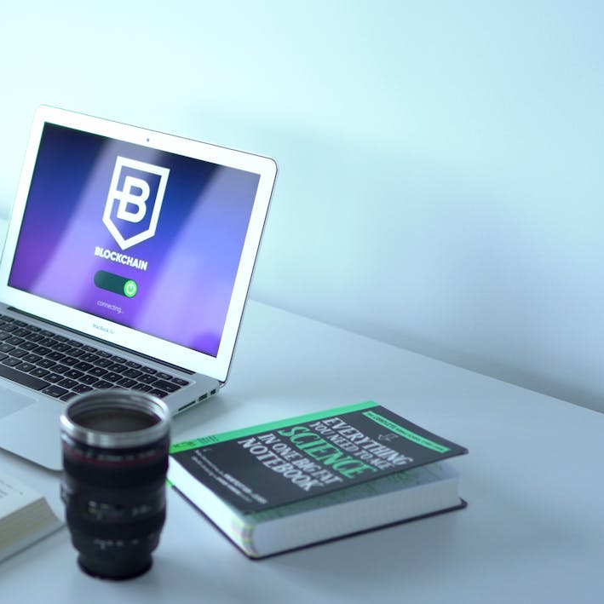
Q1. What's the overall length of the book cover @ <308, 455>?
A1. In the real world, the longest dimension of the book cover @ <308, 455> is about 0.21 m.

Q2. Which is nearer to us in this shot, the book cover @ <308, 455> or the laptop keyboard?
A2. Between the book cover @ <308, 455> and the laptop keyboard, the one closer to the camera is the book cover.

